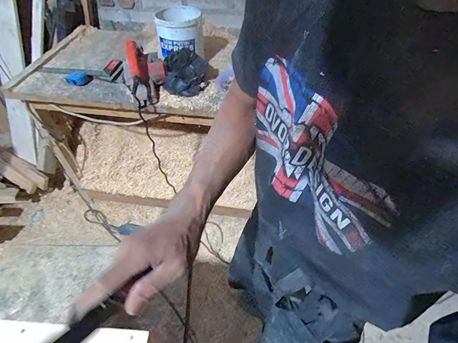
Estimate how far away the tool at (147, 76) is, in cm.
90.4
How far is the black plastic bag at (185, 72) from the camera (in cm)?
96.3
